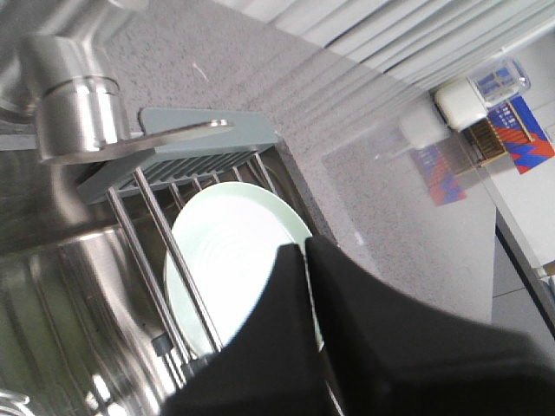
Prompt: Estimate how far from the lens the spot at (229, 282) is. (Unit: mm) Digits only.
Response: 373

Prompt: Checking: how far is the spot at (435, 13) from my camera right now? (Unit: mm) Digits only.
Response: 830

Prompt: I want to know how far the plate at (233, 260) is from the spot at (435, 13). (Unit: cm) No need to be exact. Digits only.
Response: 70

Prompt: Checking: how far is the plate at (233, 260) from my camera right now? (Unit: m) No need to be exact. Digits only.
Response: 0.39

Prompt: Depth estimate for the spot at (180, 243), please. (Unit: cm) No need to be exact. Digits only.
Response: 34

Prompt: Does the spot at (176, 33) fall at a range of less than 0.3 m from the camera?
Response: No

